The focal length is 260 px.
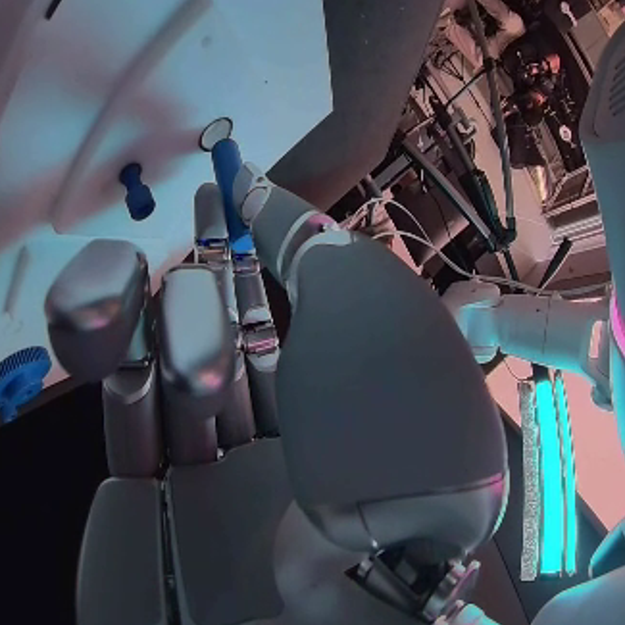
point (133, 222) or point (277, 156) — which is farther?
point (277, 156)

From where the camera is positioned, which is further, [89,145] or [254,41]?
[254,41]

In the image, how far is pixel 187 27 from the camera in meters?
0.066

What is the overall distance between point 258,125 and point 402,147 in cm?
49.8

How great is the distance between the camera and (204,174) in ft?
0.495

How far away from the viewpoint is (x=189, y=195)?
0.159 meters

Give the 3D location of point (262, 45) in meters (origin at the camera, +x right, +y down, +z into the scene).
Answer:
(-0.024, -0.105, 0.099)

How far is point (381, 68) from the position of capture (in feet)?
0.660

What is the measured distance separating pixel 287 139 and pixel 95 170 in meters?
0.158

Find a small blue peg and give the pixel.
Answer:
(229, 181)

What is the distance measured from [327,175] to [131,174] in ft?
1.084

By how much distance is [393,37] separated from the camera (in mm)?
164

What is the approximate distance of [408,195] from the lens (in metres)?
1.451

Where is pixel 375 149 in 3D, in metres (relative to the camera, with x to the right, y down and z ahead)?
(0.123, -0.245, 0.443)

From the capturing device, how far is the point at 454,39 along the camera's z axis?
1.572 m

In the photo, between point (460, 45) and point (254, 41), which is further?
point (460, 45)

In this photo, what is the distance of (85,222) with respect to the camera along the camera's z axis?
0.100 m

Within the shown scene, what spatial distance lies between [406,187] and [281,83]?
152.7 cm
